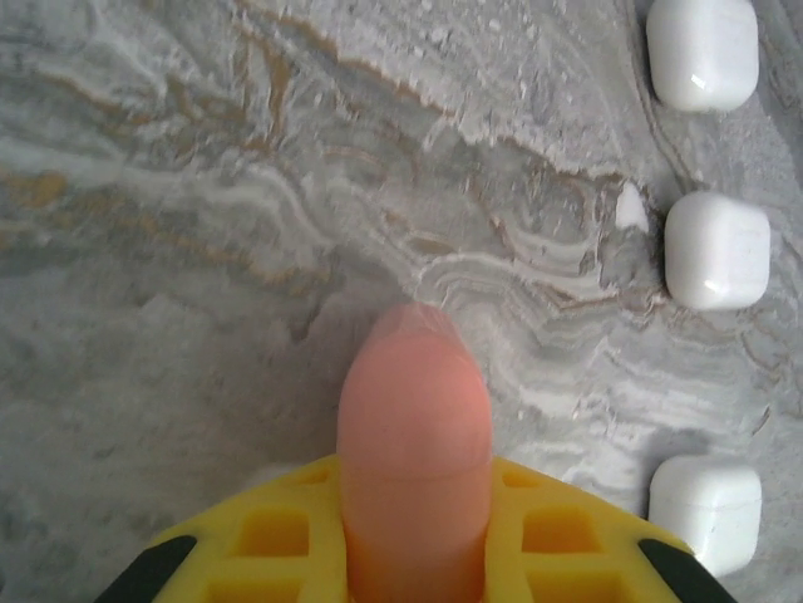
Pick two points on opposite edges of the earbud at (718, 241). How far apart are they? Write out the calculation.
Physical size: about 4.3 cm
Edge pixels: (718, 194), (718, 309)
Apparent size = 309 - 194 = 115 px
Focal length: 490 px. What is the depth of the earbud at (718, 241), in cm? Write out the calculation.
Depth = focal length * physical size / apparent size = 490 * 4.3 / 115 = 18.3 cm
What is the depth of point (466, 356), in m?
0.073
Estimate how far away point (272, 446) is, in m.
0.102
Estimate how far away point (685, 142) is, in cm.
20.3
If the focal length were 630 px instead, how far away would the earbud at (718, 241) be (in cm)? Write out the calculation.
Depth = focal length * physical size / apparent size = 630 * 4.3 / 115 = 23.6 cm
